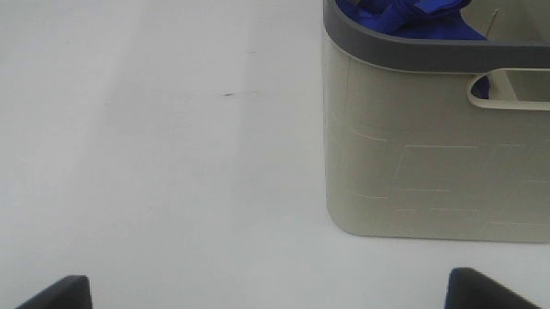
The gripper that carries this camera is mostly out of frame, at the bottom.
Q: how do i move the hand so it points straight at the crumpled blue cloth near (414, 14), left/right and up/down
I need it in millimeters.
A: right 153, up 65
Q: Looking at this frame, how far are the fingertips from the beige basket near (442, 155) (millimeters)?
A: 239
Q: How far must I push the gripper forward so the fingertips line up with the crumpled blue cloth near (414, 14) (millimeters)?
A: 383
